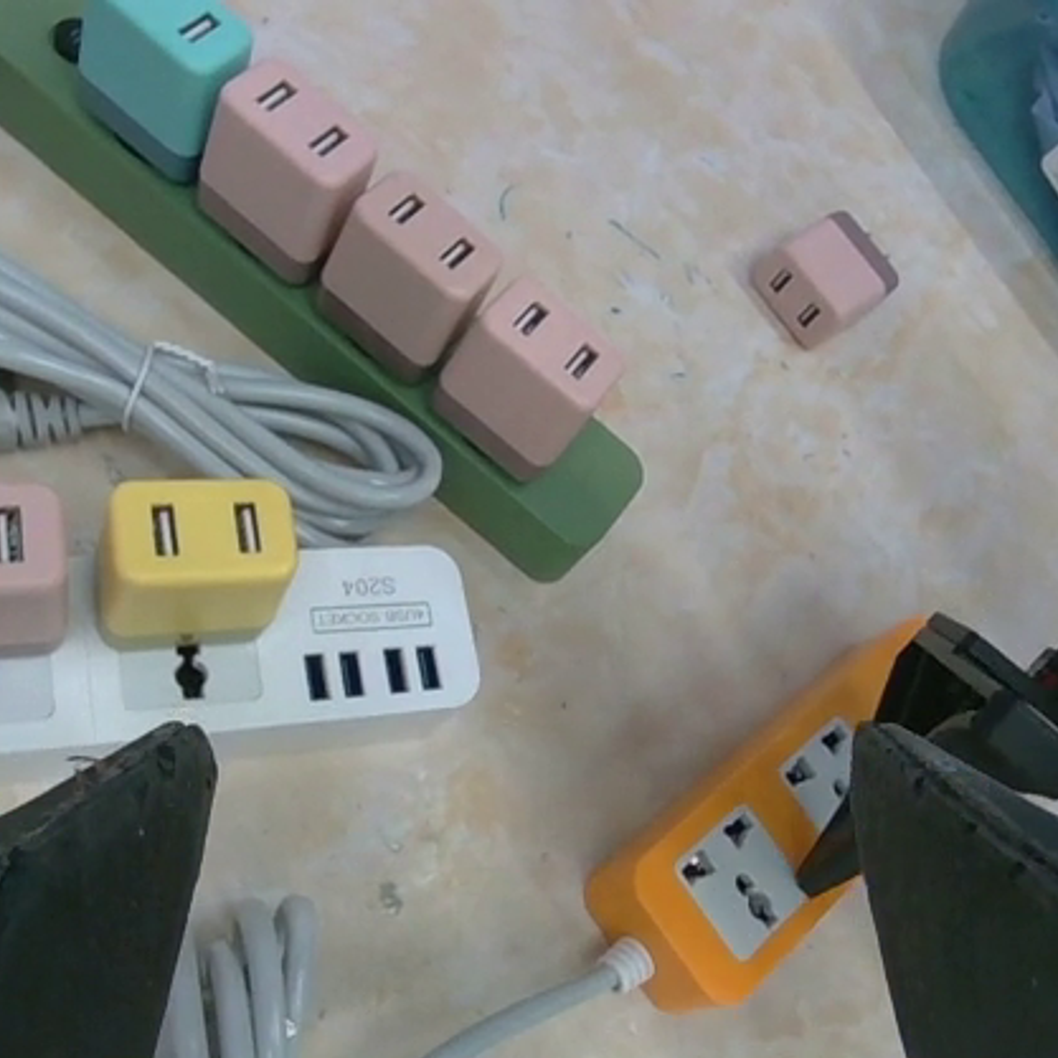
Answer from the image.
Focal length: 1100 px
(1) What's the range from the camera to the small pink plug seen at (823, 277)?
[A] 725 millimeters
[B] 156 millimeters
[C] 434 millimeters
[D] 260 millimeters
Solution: C
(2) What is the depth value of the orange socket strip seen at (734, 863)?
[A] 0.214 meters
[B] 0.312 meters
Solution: B
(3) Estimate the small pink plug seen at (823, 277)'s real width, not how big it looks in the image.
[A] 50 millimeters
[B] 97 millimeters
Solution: A
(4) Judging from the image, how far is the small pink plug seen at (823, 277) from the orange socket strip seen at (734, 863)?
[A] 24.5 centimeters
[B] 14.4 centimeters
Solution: A
